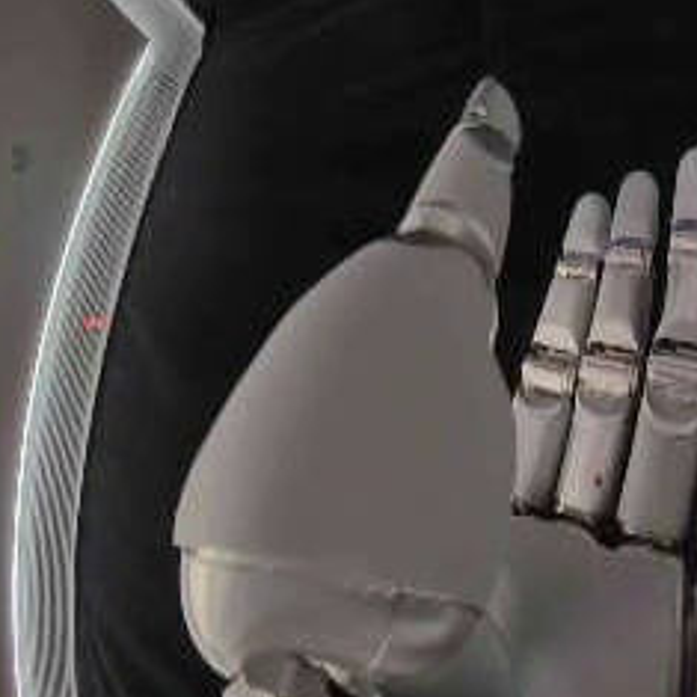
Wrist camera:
Q1. The surface at (158,149) vs the surface at (428,137): how much deeper into the scene is the first in meters? Number only.
A1. 0.901

Q2. Is the gap between the camera and the surface at (387,117) smaller than 0.35 m?
A2. Nope

Q3. Work out whether the surface at (161,476) or the surface at (404,69) is the more distant one.
A3. surface at (161,476)

Q4. Need to know the nearer one: the surface at (244,140) or the surface at (155,194).
A4. surface at (244,140)

Q5. Say how far the surface at (428,137) is from the surface at (161,476). Answer in meters. Number only.
A5. 1.030

